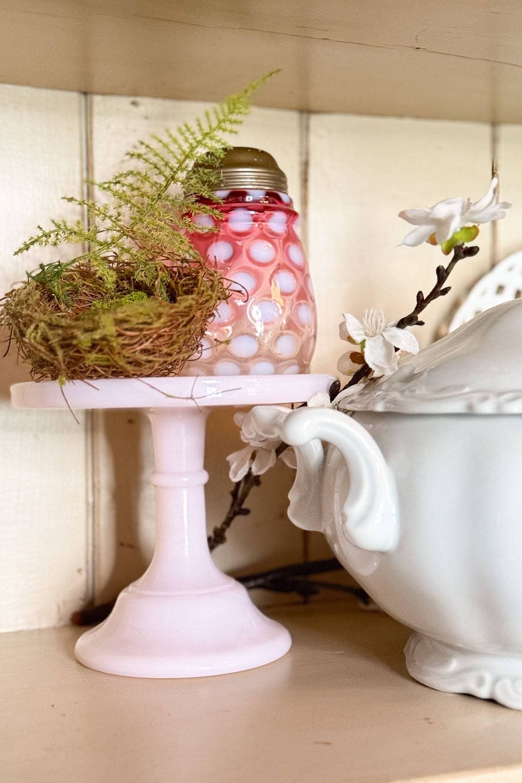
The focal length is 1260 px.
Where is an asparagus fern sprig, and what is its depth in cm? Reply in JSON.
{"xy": [153, 197], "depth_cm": 64.0}
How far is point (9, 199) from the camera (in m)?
0.74
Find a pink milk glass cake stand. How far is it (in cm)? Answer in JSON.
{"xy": [182, 560], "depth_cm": 67.6}
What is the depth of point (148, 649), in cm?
64.1
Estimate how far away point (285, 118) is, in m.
0.80
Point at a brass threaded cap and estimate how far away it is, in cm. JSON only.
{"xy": [250, 171], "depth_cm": 66.3}
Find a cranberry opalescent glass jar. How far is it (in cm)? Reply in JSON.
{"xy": [257, 274], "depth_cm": 65.5}
